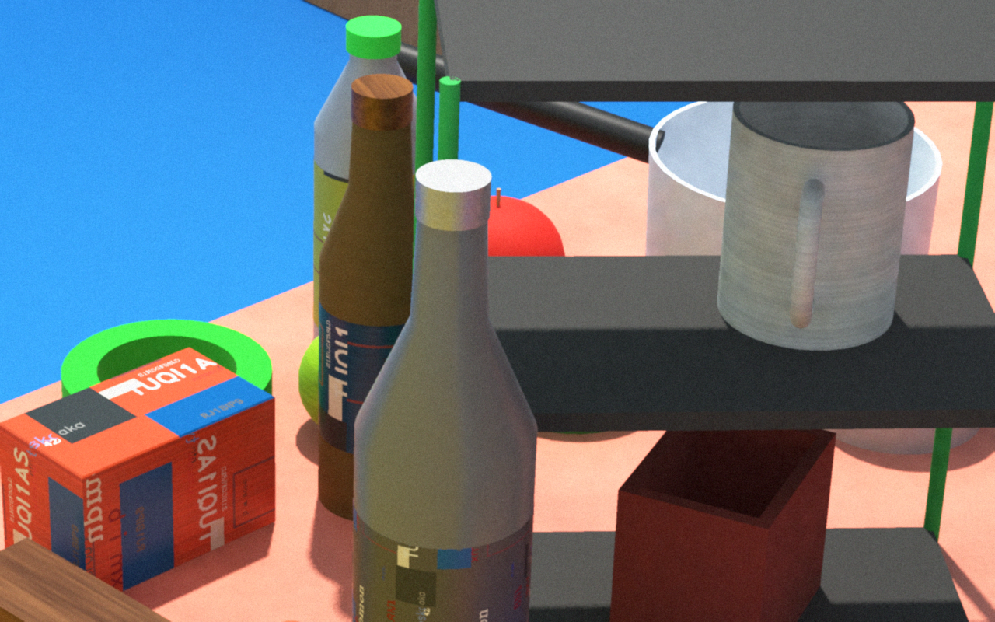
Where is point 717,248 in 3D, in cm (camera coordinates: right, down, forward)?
(12.4, -3.5, 160.5)

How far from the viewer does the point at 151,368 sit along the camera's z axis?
144.0 centimetres

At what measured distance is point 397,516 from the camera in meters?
1.160

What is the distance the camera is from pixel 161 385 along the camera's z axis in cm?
142.5

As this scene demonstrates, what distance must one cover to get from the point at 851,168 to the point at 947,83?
0.088 metres

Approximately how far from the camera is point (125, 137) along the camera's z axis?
333.1 cm

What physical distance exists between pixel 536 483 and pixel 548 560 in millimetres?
88

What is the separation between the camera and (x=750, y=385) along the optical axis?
125.9 cm

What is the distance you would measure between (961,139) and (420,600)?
0.842 meters

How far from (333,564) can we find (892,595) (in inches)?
10.93

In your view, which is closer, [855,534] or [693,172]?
[855,534]

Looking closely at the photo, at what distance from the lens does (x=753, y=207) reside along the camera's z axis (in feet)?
4.173

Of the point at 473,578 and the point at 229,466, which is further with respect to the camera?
the point at 229,466

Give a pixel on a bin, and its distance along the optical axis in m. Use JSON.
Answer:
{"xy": [718, 546], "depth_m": 1.299}

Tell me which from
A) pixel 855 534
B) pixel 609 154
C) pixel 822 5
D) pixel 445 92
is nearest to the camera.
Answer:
pixel 445 92

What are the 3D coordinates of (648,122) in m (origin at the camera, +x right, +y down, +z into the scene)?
(0.182, -0.227, 3.420)

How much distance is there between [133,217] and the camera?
314.5 centimetres

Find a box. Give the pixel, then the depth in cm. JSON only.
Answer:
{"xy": [141, 469], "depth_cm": 137.1}

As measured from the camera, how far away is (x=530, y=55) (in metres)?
1.180
